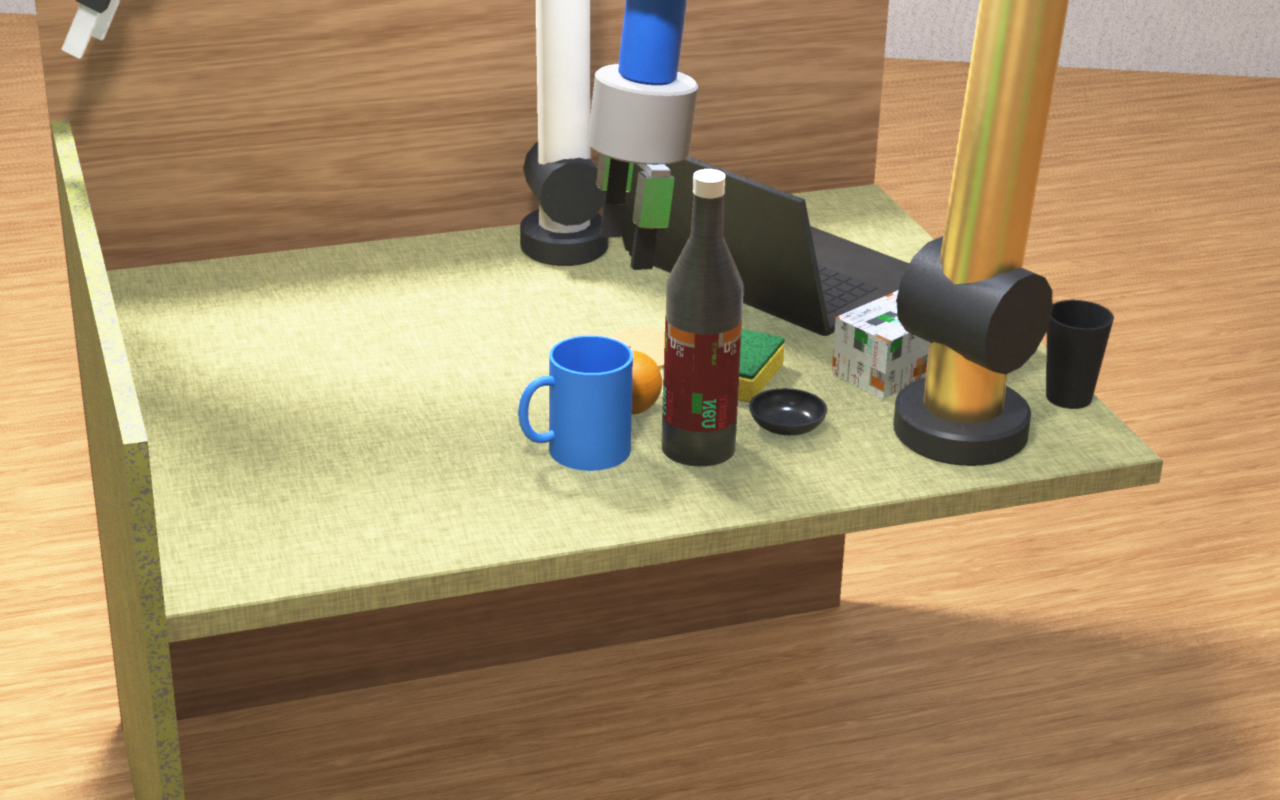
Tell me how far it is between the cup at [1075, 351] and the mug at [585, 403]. Roughly 0.53 m
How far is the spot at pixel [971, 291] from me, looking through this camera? Roughly 2.11 m
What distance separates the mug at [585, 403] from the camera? Roughly 2.12 m
